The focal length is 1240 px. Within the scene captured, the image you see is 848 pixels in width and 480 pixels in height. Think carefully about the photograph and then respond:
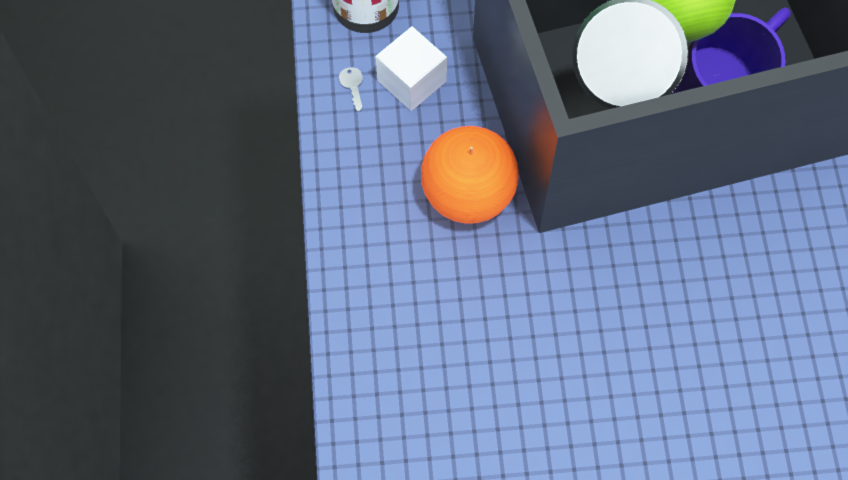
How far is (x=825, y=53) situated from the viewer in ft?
3.564

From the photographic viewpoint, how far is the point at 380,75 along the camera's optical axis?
1091 millimetres

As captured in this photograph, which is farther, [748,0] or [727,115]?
[748,0]

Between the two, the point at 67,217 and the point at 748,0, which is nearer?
the point at 748,0

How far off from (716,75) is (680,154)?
0.428 ft

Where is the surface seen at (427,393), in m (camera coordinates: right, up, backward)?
(0.003, -0.123, -0.991)

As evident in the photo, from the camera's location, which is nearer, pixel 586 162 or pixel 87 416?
pixel 586 162

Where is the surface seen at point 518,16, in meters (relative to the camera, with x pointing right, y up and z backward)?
(0.071, 0.168, -0.932)

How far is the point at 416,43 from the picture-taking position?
1071 mm

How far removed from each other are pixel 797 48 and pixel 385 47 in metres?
0.370

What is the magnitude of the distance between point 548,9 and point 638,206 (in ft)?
0.631

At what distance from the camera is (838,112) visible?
986 mm

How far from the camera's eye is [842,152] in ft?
3.500

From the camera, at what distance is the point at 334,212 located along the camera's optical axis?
1056 mm

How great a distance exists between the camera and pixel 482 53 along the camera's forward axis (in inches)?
43.16

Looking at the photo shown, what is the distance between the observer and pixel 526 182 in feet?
3.430

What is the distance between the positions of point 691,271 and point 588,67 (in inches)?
8.31
